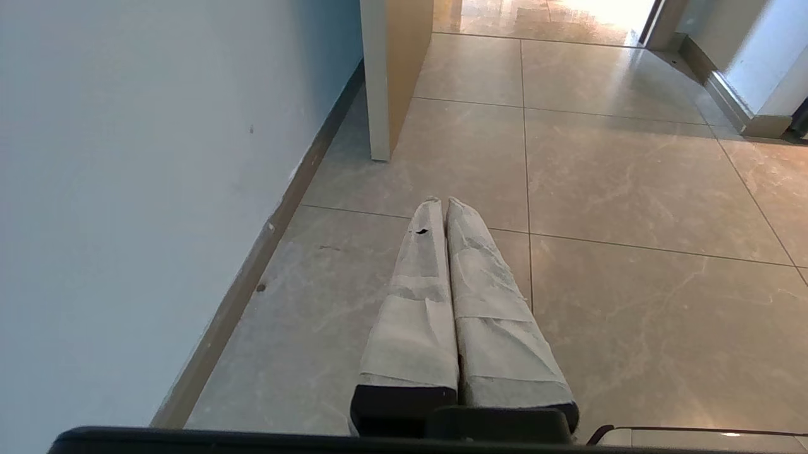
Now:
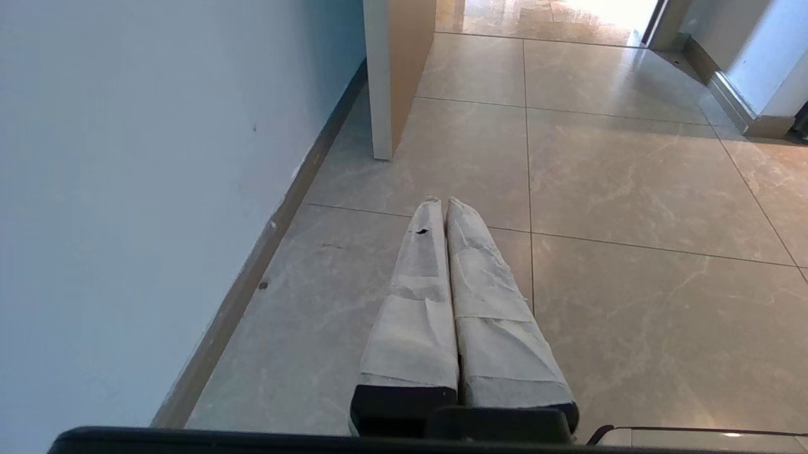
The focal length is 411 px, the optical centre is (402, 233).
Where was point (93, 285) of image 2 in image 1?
[88, 290]
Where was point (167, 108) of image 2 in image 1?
[163, 110]
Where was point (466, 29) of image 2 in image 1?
[463, 29]
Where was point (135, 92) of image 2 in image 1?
[130, 95]
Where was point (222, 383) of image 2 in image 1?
[220, 387]
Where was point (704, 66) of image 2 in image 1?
[701, 66]
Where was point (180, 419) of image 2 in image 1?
[178, 421]
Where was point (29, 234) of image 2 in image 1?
[23, 239]
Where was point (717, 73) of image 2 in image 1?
[714, 73]
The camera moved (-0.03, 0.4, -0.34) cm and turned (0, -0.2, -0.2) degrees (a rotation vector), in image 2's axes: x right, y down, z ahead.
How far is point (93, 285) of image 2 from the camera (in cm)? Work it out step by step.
Match in image 1: (88, 290)
Lens distortion: small
Corrected for the turn = (88, 290) rotated by (0, 0.2, 0.2) degrees = (90, 289)
Parallax in y = 289 - 285 = 4 px, too small to triangulate
Estimated depth ~ 51.1 cm
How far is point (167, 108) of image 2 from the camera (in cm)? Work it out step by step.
Match in image 1: (163, 110)
Lens distortion: small
Corrected for the turn = (163, 110) rotated by (0, 0.2, 0.2) degrees = (165, 109)
Parallax in x = 165 - 167 = -2 px, too small to triangulate
Estimated depth ~ 59.7 cm
